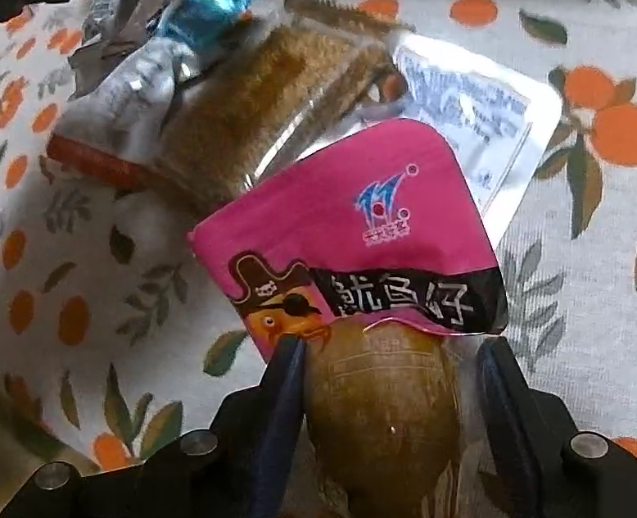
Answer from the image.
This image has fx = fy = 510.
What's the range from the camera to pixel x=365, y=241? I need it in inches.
4 inches, roughly.
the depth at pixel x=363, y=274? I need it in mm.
Looks like 108 millimetres.
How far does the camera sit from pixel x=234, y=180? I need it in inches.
It's 7 inches away.
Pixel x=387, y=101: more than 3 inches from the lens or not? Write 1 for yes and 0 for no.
1
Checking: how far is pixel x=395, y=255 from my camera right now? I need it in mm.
Pixel x=395, y=255 sits about 103 millimetres away.
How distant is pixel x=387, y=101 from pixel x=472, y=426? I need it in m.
Close to 0.11 metres.
